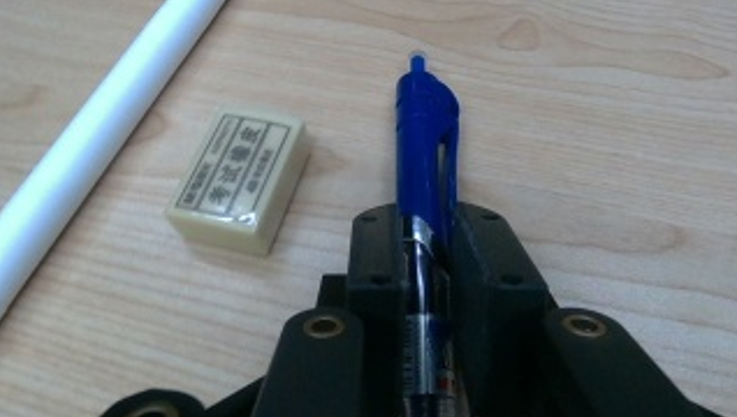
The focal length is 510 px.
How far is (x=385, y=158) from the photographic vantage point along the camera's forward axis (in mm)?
128

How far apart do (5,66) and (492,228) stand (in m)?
0.154

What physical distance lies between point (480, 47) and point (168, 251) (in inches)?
4.08

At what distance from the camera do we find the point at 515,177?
0.126 metres

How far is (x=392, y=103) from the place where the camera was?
14.0 centimetres

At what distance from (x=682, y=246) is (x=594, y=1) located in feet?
0.282

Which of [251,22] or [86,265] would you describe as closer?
[86,265]

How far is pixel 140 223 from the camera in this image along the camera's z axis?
12.3 cm

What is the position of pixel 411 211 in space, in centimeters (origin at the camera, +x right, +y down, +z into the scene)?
(0.8, 0.1, 9.6)

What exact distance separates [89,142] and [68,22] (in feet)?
0.211

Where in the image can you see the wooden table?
[696,123]

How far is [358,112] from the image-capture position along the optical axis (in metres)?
0.139

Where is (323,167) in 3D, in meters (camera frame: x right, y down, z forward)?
(-0.011, -0.010, 0.130)

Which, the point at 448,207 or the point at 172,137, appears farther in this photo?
the point at 172,137

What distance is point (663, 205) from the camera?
4.73 inches

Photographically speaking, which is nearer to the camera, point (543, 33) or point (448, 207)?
point (448, 207)

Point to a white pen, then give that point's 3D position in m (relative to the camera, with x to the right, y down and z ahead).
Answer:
(68,167), at (-0.071, -0.010, 0.121)

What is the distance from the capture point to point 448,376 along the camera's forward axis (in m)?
0.082

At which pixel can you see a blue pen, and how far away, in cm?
(425, 147), 10.5 cm

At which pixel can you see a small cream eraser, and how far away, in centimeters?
(239, 179), 11.3 centimeters

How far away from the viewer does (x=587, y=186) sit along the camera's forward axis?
12.4 cm
